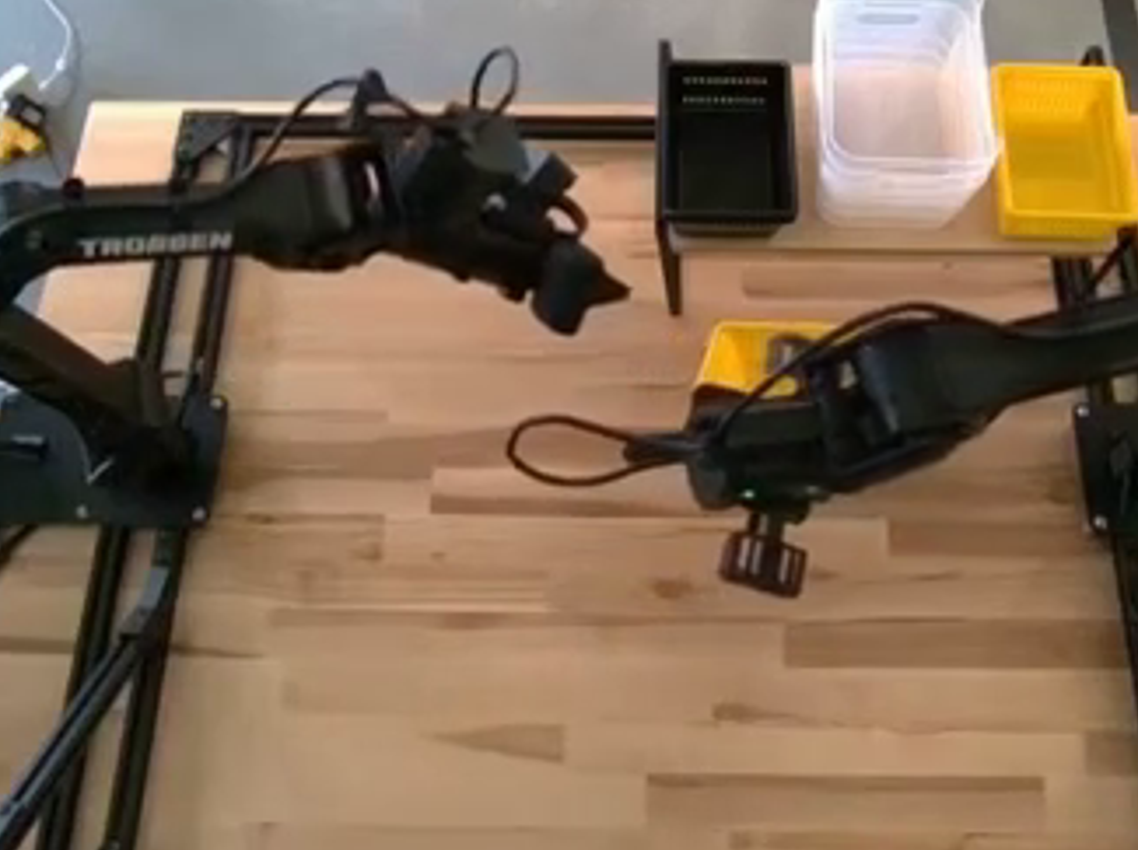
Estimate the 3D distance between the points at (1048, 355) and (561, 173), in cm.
38.0
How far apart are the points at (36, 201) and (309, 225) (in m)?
0.16
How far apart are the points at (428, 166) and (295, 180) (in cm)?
9.0
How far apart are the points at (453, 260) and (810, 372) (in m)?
0.30
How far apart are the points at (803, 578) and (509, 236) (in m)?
0.32
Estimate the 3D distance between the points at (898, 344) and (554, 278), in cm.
27.8
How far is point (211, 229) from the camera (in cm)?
71.6
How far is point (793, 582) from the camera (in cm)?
73.6
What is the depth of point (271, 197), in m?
0.74
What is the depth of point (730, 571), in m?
0.73
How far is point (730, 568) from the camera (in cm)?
73.1
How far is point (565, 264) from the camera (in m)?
0.79
